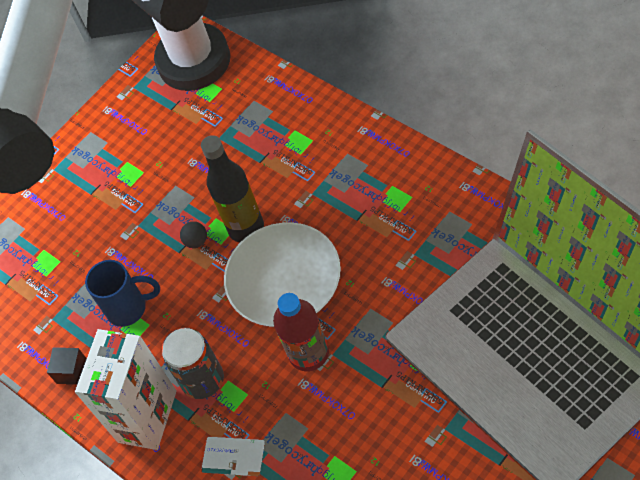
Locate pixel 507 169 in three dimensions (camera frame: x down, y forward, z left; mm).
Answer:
(-165, 2815, -439)

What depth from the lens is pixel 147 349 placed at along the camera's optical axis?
165.7 centimetres

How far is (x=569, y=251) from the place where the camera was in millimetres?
1700

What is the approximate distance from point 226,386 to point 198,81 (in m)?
0.562

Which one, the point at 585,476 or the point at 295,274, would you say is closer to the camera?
the point at 585,476

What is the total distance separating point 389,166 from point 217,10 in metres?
1.419

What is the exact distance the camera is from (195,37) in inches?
79.02

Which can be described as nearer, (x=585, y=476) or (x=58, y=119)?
(x=585, y=476)

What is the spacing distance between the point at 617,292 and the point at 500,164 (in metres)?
1.192

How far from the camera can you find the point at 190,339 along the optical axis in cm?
169.4

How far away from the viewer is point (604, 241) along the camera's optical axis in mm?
1640

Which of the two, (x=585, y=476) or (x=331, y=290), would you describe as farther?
(x=331, y=290)

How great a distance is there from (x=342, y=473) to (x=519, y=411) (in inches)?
10.28

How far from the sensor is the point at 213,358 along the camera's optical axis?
1.724 m

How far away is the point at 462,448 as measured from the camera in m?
1.668

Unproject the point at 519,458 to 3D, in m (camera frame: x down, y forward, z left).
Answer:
(0.297, 1.635, -0.271)

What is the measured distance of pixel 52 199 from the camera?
2.004 metres

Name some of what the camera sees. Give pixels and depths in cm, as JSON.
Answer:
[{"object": "bottle", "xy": [230, 191], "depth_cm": 177.6}, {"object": "laptop", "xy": [541, 321], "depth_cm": 173.2}]
